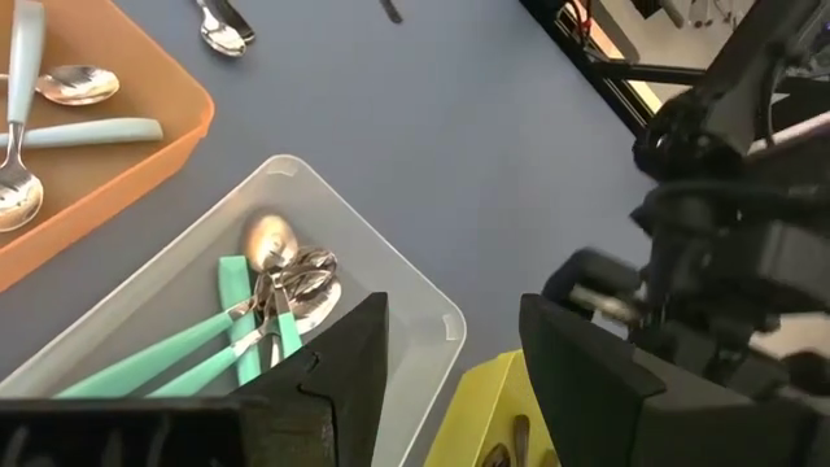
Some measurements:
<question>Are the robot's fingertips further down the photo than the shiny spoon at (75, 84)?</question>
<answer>Yes.</answer>
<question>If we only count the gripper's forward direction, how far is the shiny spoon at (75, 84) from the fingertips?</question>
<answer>About 190 mm along the axis.</answer>
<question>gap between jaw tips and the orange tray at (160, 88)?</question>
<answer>Approximately 275 mm.</answer>
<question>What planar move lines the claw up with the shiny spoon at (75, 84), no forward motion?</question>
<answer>About 234 mm to the left and 57 mm up.</answer>
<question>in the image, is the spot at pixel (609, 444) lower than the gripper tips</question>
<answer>Yes.</answer>
